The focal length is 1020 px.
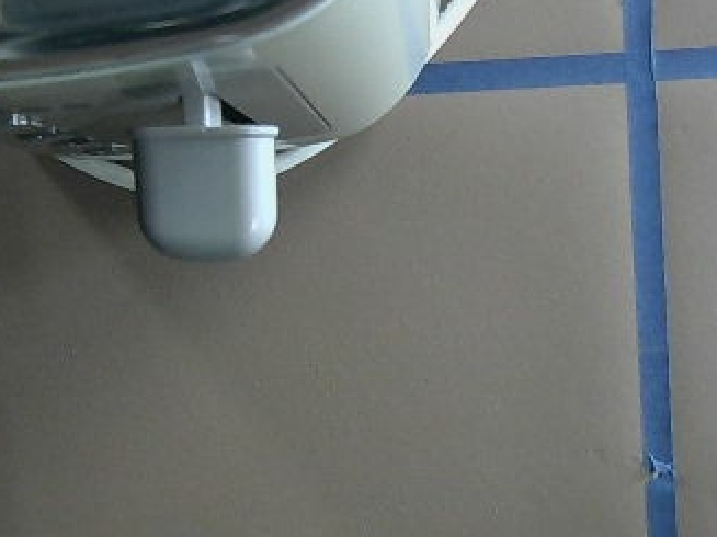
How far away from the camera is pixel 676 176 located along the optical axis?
0.328m

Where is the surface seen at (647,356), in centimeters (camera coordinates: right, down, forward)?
(9.6, 2.9, 33.0)

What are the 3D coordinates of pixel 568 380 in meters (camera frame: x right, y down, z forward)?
(0.070, 0.037, 0.332)

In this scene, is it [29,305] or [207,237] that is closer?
[207,237]

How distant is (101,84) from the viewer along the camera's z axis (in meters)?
0.176

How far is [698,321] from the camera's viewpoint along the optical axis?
0.329 meters

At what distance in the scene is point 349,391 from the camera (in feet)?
1.109

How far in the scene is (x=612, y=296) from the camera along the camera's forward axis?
330 millimetres

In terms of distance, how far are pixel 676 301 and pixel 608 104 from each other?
0.069 metres

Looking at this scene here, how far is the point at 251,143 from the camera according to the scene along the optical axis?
0.663ft

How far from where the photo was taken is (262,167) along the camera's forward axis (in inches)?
8.01

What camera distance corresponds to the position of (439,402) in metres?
0.336

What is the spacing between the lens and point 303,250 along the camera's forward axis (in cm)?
33.8

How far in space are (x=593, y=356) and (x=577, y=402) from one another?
1.6 centimetres

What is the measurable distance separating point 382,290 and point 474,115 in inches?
2.55

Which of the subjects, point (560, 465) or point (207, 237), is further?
point (560, 465)

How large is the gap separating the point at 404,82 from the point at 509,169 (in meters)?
0.053

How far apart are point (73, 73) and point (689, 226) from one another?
0.737 feet

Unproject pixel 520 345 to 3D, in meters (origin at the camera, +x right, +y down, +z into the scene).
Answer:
(0.054, 0.025, 0.333)

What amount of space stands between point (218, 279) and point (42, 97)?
0.162 m
